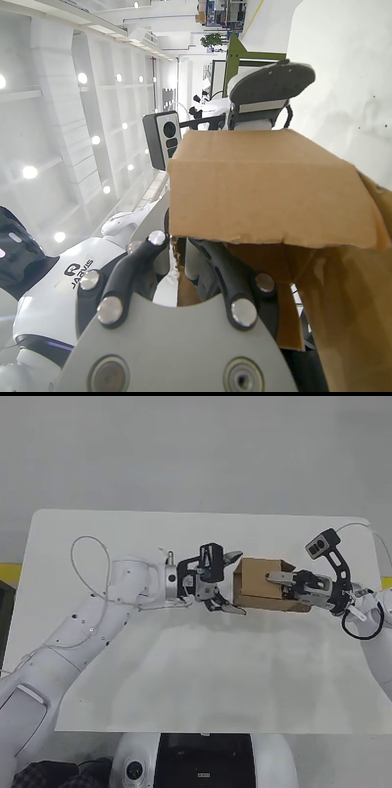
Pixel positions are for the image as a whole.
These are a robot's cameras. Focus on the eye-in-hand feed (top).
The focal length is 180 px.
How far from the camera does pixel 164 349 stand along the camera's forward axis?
50 millimetres

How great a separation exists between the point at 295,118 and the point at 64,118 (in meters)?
3.89

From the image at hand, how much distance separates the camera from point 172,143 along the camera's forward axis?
0.651 ft

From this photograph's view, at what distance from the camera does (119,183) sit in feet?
14.88

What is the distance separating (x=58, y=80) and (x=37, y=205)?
2.29 m

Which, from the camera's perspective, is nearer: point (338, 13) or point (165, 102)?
point (338, 13)

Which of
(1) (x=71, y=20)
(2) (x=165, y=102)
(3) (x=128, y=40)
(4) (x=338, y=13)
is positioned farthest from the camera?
(2) (x=165, y=102)

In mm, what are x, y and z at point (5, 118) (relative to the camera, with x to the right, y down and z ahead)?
(-2960, -1189, 2376)

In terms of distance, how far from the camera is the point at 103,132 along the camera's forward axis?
12.177 ft

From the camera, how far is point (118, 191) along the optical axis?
459.8 centimetres

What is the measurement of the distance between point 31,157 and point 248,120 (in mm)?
4048

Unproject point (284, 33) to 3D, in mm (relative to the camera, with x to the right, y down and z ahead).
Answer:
(851, -1550, 1513)

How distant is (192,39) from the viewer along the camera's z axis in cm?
380.0

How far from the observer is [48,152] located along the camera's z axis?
311.9 cm

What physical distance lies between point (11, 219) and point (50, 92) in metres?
3.45

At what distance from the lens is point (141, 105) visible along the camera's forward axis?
15.146ft

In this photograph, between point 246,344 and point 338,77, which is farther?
point 338,77
